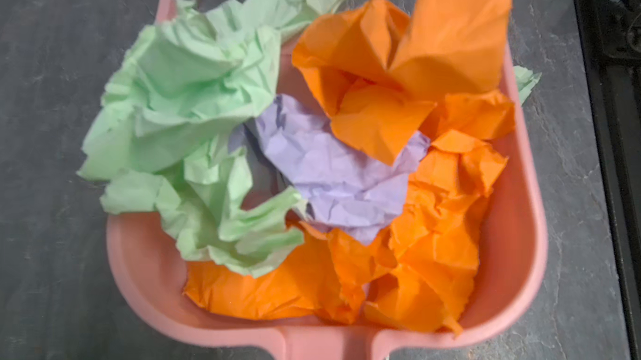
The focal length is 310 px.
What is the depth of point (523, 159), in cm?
10.6
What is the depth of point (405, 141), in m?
0.088
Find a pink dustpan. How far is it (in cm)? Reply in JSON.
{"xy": [328, 358], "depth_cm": 8.0}
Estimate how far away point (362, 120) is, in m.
0.090
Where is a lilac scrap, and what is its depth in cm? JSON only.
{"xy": [353, 189], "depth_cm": 9.2}
